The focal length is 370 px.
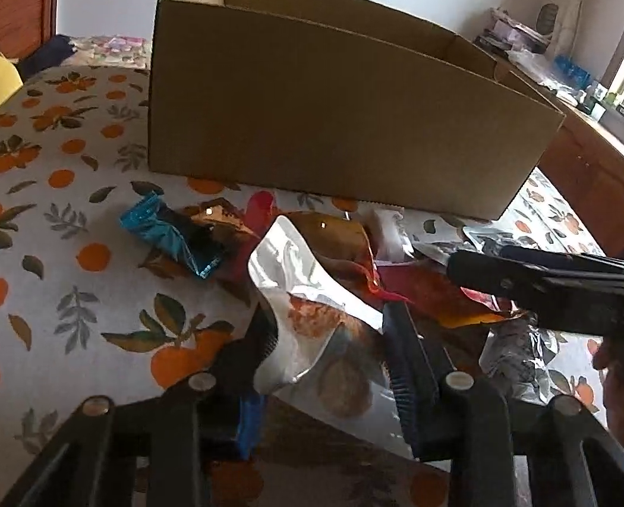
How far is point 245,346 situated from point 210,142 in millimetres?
164

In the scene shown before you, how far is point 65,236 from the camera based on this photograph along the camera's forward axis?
17.8cm

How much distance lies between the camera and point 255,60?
0.180 metres

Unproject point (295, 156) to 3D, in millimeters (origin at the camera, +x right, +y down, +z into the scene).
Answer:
(-11, -63, 235)

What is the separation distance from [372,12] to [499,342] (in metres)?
0.367

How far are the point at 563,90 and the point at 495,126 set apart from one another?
64.50 inches

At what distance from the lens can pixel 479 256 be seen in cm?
16.8

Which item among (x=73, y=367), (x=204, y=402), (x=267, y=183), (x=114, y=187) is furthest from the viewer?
(x=267, y=183)

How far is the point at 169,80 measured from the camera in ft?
0.600

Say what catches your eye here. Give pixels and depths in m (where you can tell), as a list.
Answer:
- open cardboard box [337,122]: 0.216 m
- orange-print cover [10,241]
- white snack pouch [313,318]

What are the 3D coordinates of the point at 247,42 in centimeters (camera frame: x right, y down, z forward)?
(-3.6, -11.2, 17.1)

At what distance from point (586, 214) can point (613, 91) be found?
2.726 ft

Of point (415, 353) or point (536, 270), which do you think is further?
point (536, 270)

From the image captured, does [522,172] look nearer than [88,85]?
Yes

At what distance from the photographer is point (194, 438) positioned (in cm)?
6.1

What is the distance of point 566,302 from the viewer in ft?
0.377

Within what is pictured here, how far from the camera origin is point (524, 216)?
1.105 ft

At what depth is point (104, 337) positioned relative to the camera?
0.492 ft
